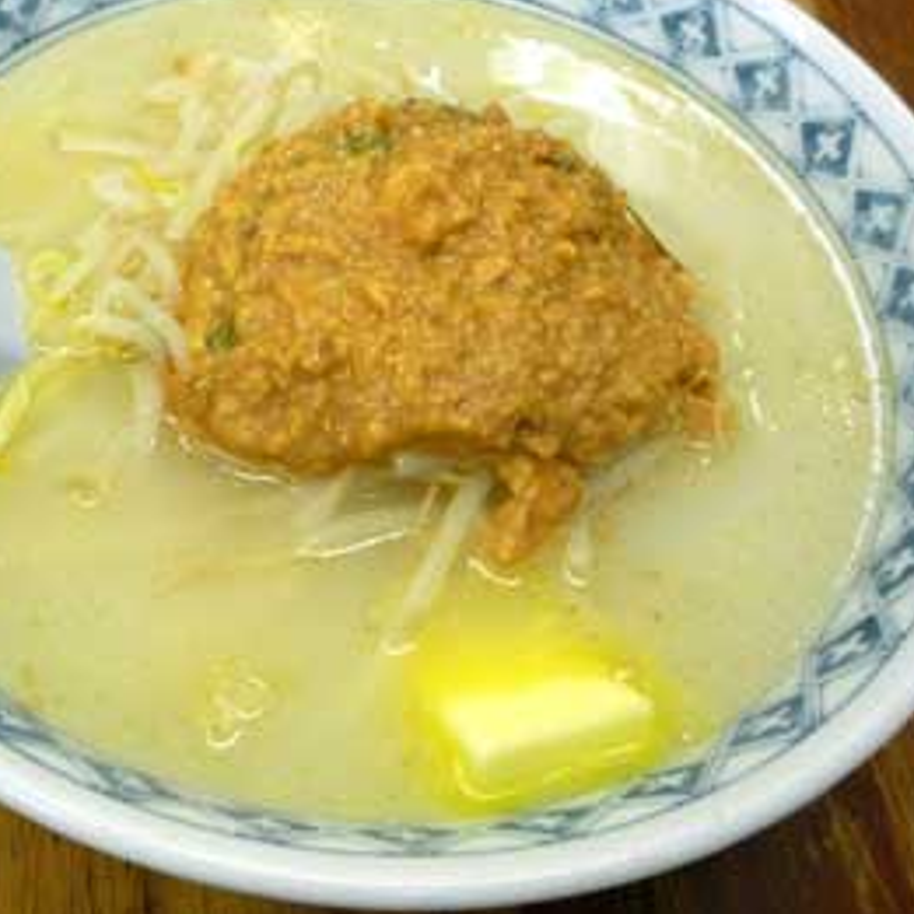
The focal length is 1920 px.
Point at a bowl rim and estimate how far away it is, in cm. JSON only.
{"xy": [313, 863], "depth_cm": 24.8}
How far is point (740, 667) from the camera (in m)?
0.302
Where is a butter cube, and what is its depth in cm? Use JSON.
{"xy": [537, 730], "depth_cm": 28.7}
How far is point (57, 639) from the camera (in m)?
0.300
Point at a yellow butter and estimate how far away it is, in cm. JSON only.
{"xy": [530, 702], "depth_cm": 29.2}
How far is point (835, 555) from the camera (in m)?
0.314
